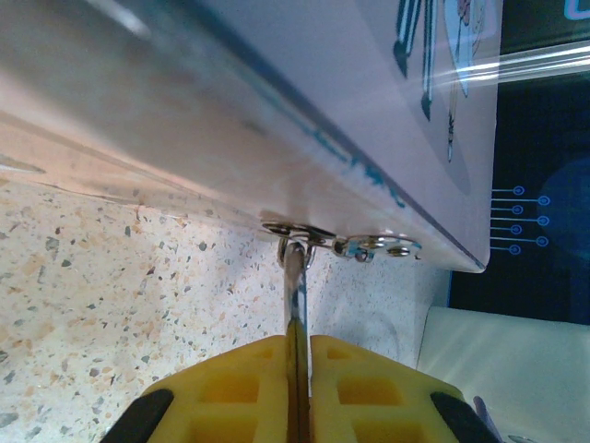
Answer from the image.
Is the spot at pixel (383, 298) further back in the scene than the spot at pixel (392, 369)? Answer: Yes.
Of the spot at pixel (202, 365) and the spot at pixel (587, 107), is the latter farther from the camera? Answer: Yes.
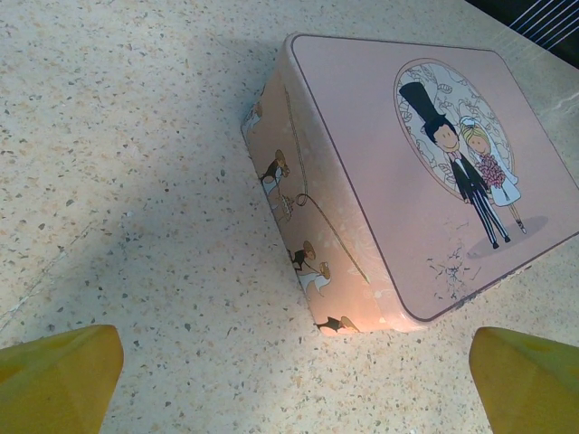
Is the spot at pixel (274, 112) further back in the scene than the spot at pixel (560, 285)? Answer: No.
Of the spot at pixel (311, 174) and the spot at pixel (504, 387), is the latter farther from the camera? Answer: No.
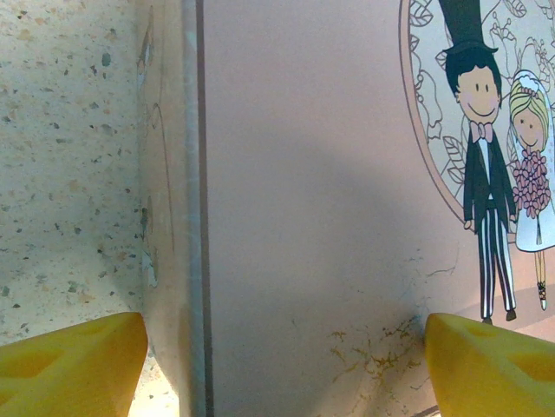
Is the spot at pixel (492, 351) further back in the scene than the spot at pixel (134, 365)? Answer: No.
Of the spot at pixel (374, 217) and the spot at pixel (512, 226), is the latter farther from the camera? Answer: Yes.
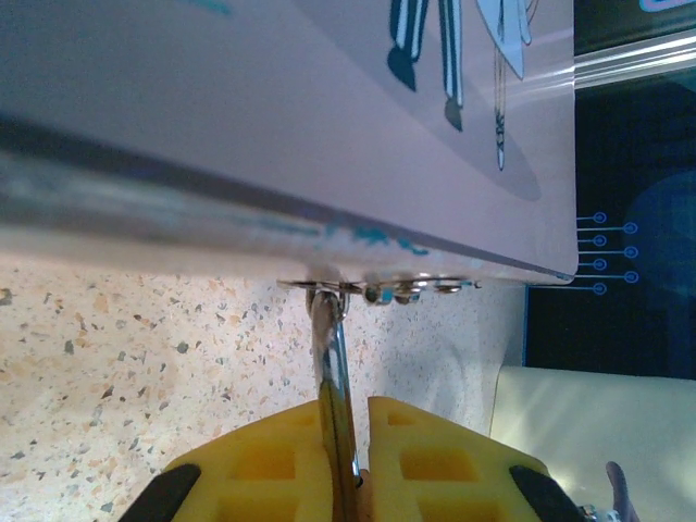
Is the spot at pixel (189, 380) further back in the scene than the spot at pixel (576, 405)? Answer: No.
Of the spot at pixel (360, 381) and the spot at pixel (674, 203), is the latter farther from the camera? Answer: Yes.
